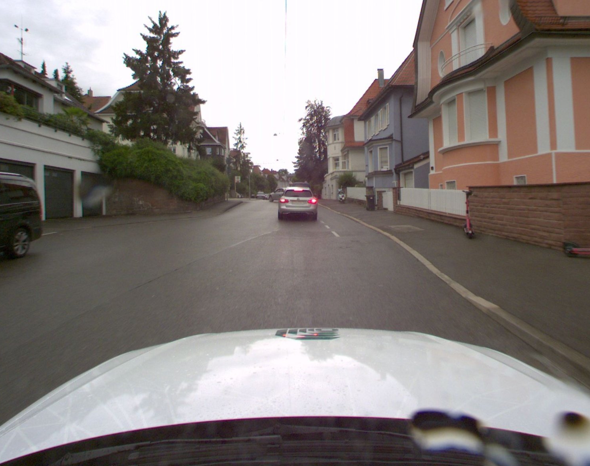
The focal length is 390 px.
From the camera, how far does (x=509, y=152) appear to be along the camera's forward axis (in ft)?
41.3

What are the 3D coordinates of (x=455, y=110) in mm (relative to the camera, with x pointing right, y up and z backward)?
(6363, 4779, -14628)

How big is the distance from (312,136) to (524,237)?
43.7 m

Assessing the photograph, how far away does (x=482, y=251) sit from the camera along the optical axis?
26.6 ft

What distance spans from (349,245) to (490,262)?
3.56m

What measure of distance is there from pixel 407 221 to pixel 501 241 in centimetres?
521

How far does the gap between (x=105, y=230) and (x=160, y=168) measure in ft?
26.8

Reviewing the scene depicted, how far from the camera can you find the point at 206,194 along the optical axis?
76.3 feet

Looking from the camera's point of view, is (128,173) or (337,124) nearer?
(128,173)

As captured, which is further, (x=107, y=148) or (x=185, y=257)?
(x=107, y=148)

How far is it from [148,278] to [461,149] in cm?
1213

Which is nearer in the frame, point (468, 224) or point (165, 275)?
point (165, 275)

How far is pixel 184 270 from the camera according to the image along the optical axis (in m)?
7.08

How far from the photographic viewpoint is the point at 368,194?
22247 mm

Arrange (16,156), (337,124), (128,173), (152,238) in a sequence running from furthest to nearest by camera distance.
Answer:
(337,124)
(128,173)
(16,156)
(152,238)

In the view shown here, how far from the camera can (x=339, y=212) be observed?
21668mm

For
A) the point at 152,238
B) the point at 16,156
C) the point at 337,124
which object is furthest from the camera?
the point at 337,124

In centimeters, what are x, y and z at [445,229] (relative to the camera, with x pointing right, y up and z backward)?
(466, 14, -1189)

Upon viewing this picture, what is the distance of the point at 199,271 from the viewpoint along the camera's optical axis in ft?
23.2

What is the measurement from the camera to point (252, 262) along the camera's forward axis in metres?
7.69

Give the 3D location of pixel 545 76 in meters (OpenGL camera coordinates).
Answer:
(7.25, 4.46, -10.49)

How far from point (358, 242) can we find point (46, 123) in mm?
15592

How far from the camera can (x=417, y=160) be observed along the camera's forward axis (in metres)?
22.3
